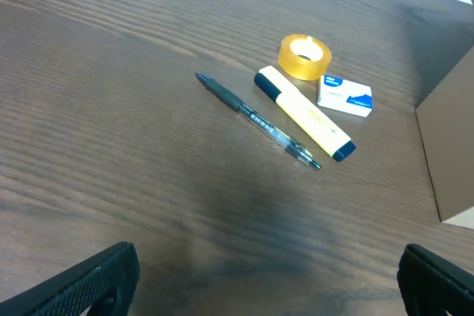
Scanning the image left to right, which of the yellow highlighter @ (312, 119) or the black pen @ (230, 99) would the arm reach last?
the yellow highlighter
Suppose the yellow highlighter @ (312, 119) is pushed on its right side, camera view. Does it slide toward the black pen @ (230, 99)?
yes
